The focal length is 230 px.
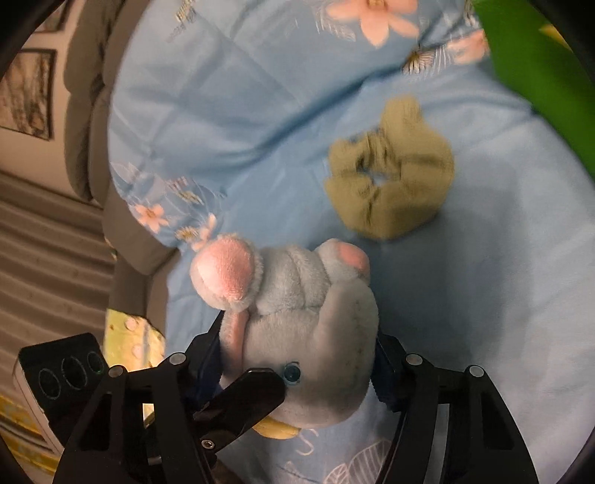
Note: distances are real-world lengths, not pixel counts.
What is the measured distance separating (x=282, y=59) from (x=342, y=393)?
304 mm

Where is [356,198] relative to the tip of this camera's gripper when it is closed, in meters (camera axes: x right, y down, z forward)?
(0.043, -0.076, 0.027)

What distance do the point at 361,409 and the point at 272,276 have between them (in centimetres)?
11.5

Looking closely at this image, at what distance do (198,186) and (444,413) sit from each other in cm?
50.1

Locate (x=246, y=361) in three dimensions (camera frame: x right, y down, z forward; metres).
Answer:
(-0.021, 0.046, 0.090)

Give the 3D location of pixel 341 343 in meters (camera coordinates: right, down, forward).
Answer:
(0.017, 0.033, 0.080)

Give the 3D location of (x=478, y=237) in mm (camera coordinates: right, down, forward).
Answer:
(106, -10, 102)

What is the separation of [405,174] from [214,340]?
0.140m

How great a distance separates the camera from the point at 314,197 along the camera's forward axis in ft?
0.754

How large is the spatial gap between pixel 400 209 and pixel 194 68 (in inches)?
12.16

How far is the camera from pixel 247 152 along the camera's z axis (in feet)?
1.112

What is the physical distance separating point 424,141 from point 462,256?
0.073 m

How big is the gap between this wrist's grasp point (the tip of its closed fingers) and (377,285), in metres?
0.060

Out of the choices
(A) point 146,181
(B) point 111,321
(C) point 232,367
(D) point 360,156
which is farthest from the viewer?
(B) point 111,321

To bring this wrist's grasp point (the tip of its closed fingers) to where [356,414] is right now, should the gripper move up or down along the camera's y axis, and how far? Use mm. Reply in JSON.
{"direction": "down", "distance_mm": 74}

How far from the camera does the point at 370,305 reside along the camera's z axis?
0.089 metres

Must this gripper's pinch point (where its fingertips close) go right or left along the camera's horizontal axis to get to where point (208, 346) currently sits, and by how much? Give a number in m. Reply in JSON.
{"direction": "left", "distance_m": 0.036}

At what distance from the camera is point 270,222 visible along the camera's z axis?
0.927 ft

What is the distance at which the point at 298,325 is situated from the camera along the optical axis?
0.286 ft

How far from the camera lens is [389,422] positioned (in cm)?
10.8

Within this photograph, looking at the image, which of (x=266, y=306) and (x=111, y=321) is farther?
(x=111, y=321)

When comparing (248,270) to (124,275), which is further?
(124,275)

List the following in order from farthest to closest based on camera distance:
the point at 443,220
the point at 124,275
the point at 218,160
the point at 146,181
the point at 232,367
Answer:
the point at 124,275, the point at 146,181, the point at 218,160, the point at 443,220, the point at 232,367

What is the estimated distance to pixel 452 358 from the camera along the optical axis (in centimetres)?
9.6

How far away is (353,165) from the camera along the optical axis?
0.156 metres

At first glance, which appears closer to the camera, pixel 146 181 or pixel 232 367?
pixel 232 367

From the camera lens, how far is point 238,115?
27.6 cm
